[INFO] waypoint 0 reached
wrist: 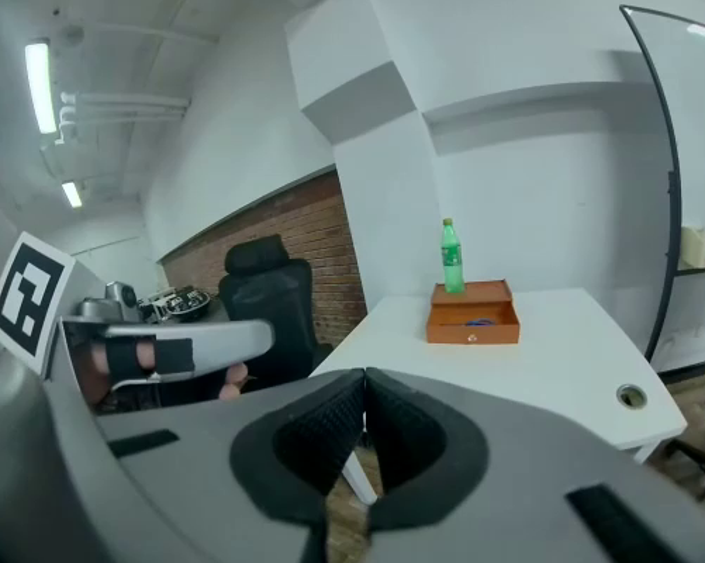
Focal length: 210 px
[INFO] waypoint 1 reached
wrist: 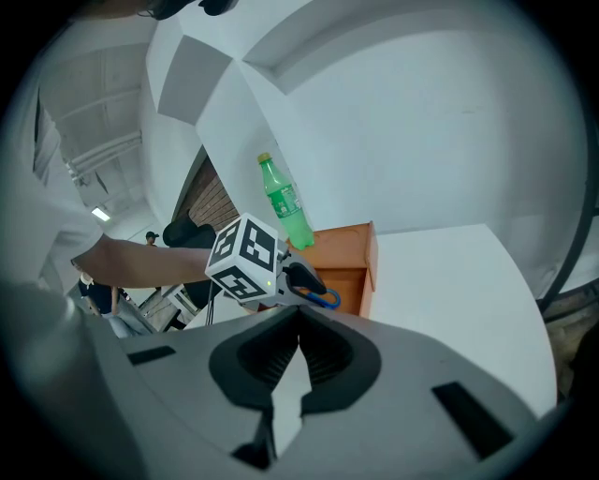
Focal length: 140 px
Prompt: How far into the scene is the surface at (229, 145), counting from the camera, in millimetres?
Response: 471 mm.

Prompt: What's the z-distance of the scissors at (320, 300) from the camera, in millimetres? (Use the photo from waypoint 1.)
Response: 237 mm.

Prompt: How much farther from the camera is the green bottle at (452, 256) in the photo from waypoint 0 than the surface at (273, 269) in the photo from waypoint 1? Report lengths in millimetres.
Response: 435 mm.

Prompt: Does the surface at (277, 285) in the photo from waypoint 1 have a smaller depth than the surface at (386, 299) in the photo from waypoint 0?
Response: Yep.

